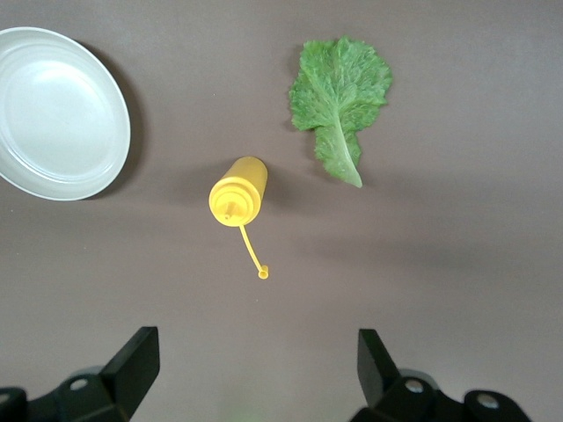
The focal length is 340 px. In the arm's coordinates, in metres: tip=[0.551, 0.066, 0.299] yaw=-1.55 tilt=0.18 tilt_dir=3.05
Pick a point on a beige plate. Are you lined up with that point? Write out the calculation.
Beige plate: pixel (57, 111)
Spot straight below the gripper: (277, 192)
Offset right in the picture ≈ -0.271 m
Offset up in the picture ≈ 0.107 m
Picture right, in the arm's axes = (cos(yaw), sin(yaw)) = (cos(-1.55), sin(-1.55)) = (0.021, -1.000)
Picture up, in the arm's axes = (-sin(yaw), cos(yaw)) = (1.000, 0.021)
Move = offset right * picture right + offset up * picture up = -0.271 * (0.021, -1.000) + 0.107 * (1.000, 0.021) = (0.101, 0.273) m
Goal = tip + move = (0.551, 0.066) + (0.101, 0.273) = (0.652, 0.339) m
Distance to move = sqrt(0.101^2 + 0.273^2) = 0.291 m
Lined up (within 0.02 m)? 0.291 >= 0.02, so no
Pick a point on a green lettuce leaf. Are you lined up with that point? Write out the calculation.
Green lettuce leaf: pixel (341, 92)
Spot straight below the gripper: (277, 192)
Offset right in the picture ≈ 0.077 m
Offset up in the picture ≈ 0.123 m
Picture right, in the arm's axes = (cos(yaw), sin(yaw)) = (cos(-1.55), sin(-1.55)) = (0.021, -1.000)
Picture up, in the arm's axes = (-sin(yaw), cos(yaw)) = (1.000, 0.021)
Move = offset right * picture right + offset up * picture up = 0.077 * (0.021, -1.000) + 0.123 * (1.000, 0.021) = (0.125, -0.074) m
Goal = tip + move = (0.551, 0.066) + (0.125, -0.074) = (0.676, -0.008) m
Distance to move = sqrt(0.125^2 + (-0.074)^2) = 0.145 m
Lined up (within 0.02 m)? 0.145 >= 0.02, so no
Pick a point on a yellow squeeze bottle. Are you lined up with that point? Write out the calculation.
Yellow squeeze bottle: pixel (238, 190)
Spot straight below the gripper: (277, 192)
Offset right in the picture ≈ -0.030 m
Offset up in the picture ≈ 0.037 m
Picture right, in the arm's axes = (cos(yaw), sin(yaw)) = (cos(-1.55), sin(-1.55)) = (0.021, -1.000)
Picture up, in the arm's axes = (-sin(yaw), cos(yaw)) = (1.000, 0.021)
Move = offset right * picture right + offset up * picture up = -0.030 * (0.021, -1.000) + 0.037 * (1.000, 0.021) = (0.036, 0.031) m
Goal = tip + move = (0.551, 0.066) + (0.036, 0.031) = (0.587, 0.097) m
Distance to move = sqrt(0.036^2 + 0.031^2) = 0.048 m
Lined up (within 0.02 m)? 0.048 >= 0.02, so no
